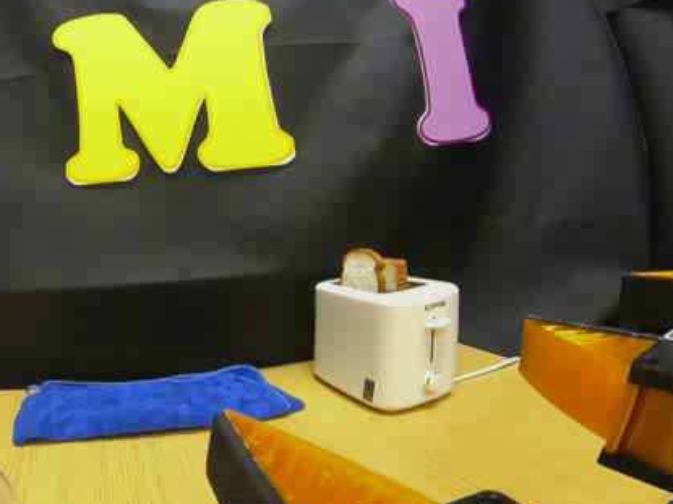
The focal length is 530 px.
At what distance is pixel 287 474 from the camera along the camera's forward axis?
0.119 meters

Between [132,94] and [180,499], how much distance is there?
0.597 meters

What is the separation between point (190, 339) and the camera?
721 mm

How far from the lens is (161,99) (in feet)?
2.246

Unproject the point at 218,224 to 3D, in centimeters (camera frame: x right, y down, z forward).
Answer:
(-16.9, -4.5, 72.7)

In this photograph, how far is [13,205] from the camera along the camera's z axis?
1.984 ft

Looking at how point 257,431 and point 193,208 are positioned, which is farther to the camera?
point 193,208

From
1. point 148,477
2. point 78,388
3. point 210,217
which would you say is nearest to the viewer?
point 148,477

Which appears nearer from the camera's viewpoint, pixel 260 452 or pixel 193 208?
pixel 260 452

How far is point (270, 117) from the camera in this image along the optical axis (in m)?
0.757

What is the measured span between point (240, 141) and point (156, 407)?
0.436m

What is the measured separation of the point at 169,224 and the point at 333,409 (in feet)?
1.186

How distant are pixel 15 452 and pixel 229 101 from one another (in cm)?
60.5

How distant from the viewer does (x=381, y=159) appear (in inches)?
32.47

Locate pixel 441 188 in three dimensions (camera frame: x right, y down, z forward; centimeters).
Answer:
(18.3, -11.1, 86.3)

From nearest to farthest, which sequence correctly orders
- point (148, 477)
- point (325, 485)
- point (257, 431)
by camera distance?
point (325, 485) → point (257, 431) → point (148, 477)

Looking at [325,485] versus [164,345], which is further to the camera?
[164,345]

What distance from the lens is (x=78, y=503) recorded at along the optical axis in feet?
1.159

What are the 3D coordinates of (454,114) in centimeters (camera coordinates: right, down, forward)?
(21.8, -24.6, 84.8)

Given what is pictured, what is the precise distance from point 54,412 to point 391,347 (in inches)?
15.52

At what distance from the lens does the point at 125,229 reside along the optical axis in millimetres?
669

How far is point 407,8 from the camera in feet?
2.725

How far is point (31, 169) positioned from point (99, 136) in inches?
4.41
